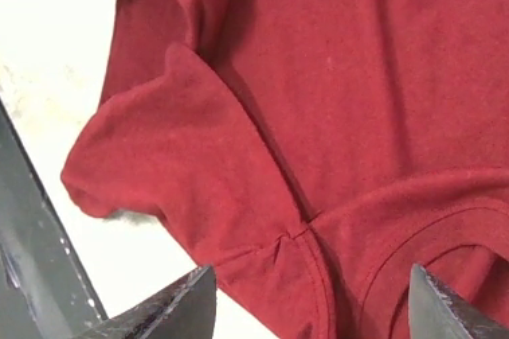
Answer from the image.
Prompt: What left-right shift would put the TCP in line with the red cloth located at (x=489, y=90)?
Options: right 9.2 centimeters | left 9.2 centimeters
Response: right 9.2 centimeters

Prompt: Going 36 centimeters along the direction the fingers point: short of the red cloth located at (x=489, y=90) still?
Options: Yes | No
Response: No

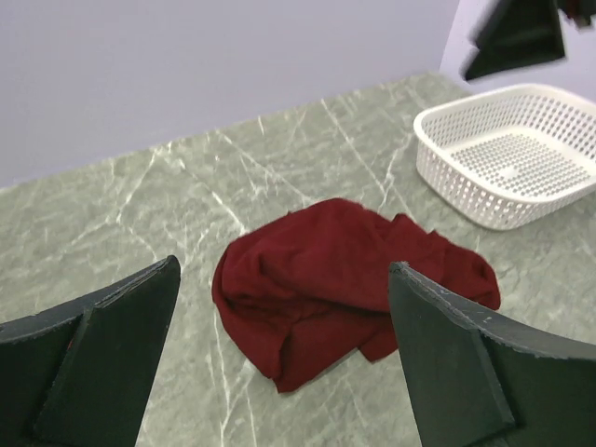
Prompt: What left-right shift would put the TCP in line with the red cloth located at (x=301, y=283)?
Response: right 0.9 centimeters

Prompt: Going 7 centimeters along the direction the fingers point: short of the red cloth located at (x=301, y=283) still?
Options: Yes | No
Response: Yes

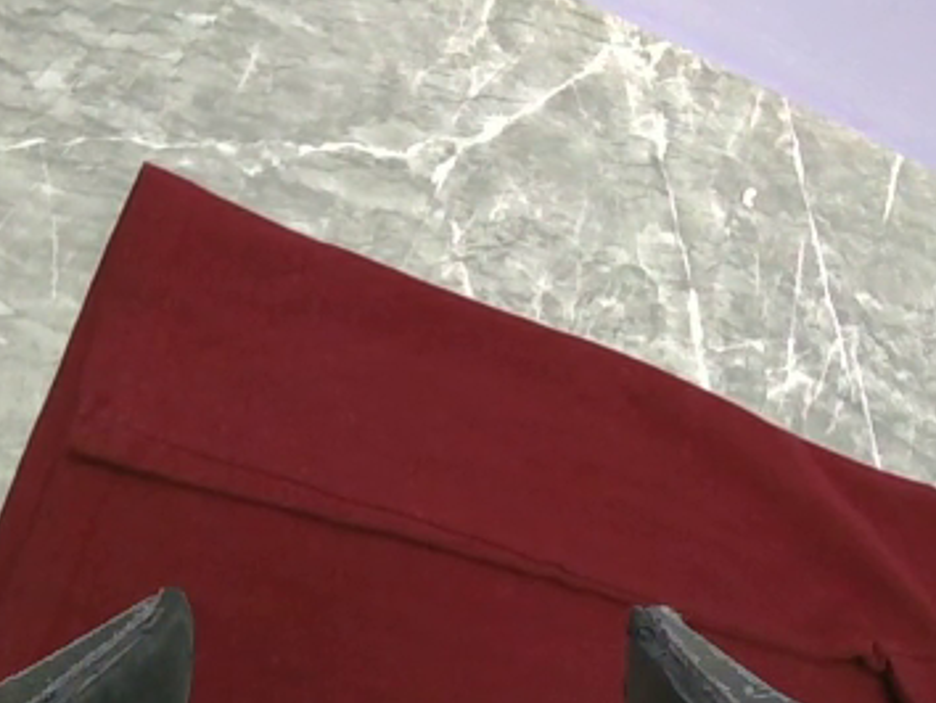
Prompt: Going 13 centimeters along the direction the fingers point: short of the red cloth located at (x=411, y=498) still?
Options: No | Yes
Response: Yes

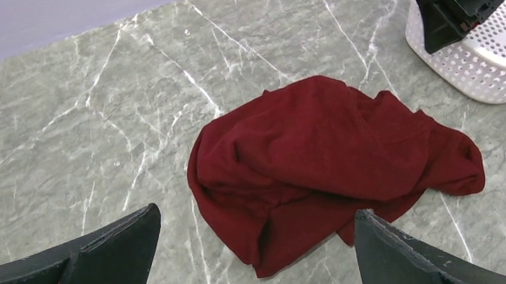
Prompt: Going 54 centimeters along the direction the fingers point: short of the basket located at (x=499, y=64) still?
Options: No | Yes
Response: No

